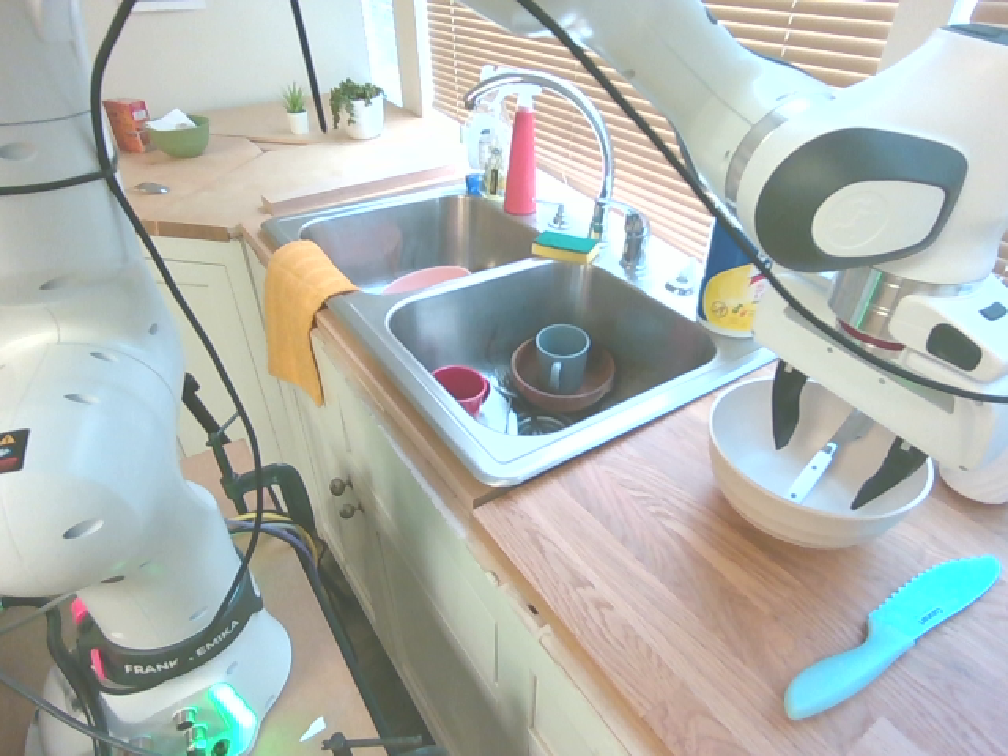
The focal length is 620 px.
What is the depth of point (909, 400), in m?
0.430
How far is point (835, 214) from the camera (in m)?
0.332
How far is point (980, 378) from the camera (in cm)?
37.1
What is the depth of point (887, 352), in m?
0.426
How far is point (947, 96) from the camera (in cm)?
31.9
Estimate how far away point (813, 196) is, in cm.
32.8
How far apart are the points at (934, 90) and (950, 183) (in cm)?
4.8
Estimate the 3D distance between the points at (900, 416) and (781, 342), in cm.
10.6
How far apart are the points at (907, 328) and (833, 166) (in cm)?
13.9
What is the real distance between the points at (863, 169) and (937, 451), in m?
0.222
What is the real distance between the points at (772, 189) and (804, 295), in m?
0.171
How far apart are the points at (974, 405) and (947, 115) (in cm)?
18.1
